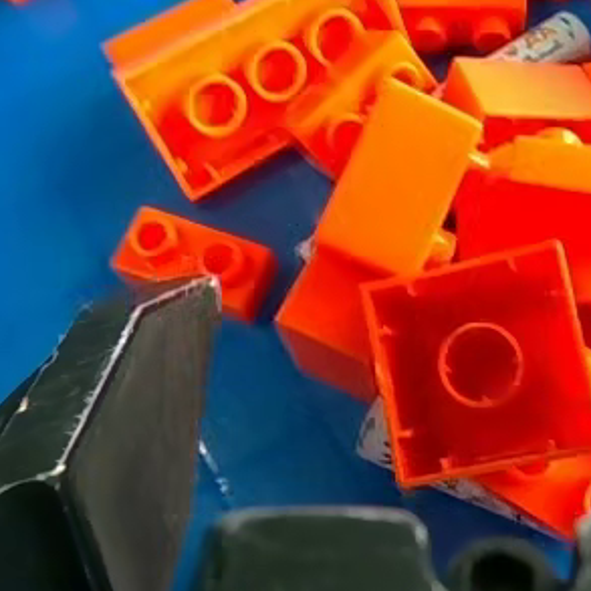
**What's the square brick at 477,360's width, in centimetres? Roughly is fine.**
around 3 centimetres

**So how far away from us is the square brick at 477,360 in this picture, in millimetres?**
around 127 millimetres

